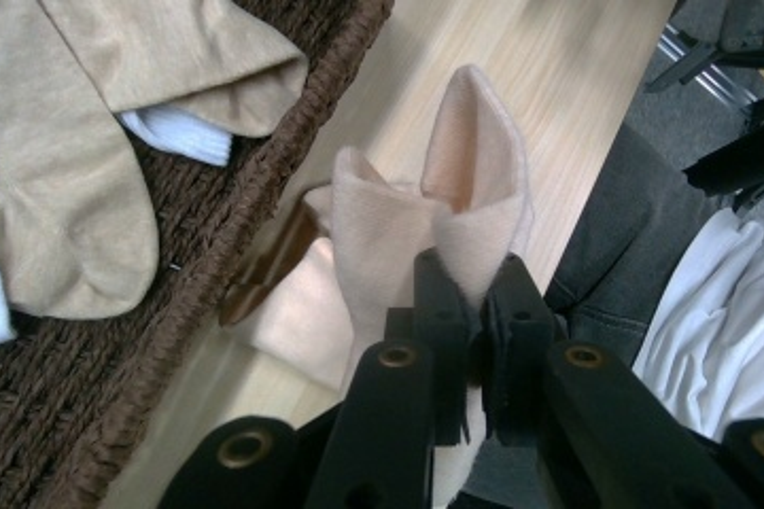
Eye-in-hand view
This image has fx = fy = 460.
Input: What's farther from the viewpoint: the white sock near (177,132) or the basket near (245,234)?
Output: The white sock
Input: From where this photo was taken, how far away is the tan sock near (77,181)? Roughly is fine.
Output: 8 inches
Input: Let me know whether the white sock near (177,132) exceeds 2 inches in width.
Output: No
